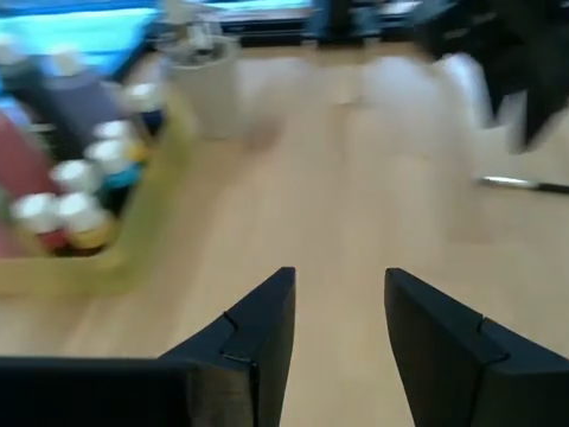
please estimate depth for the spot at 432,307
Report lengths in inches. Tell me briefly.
3.1 inches, roughly.
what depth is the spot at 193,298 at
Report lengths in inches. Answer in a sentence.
The depth is 14.0 inches.
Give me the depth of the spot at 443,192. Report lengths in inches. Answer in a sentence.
The depth is 15.9 inches.
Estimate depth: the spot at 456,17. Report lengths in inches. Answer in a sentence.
The spot at 456,17 sits about 9.9 inches away.
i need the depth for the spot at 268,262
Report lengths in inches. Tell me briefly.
Approximately 14.7 inches.
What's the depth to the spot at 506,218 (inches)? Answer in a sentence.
The spot at 506,218 sits about 14.6 inches away.
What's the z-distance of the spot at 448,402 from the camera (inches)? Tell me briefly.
Around 2.6 inches.
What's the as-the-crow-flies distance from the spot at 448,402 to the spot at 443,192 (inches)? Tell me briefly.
Straight line: 14.6 inches.
